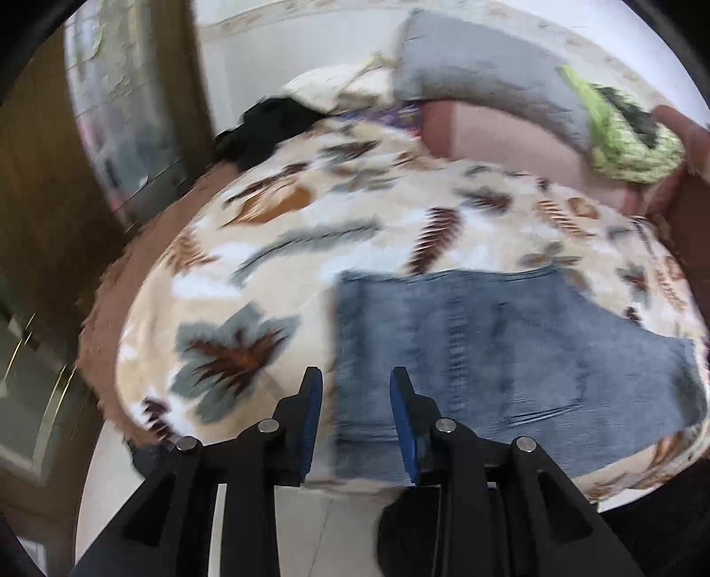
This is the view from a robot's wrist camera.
What's the depth to the point at x=183, y=207 in centimetres? Round it.
44 cm.

Tell me the distance from the viewpoint to the point at x=180, y=183. Answer in centimetres. Round it.
85 cm, roughly.

The point at x=414, y=79 from the point at x=420, y=218, distance in centimetres? Round it.
Best guess: 47 cm.

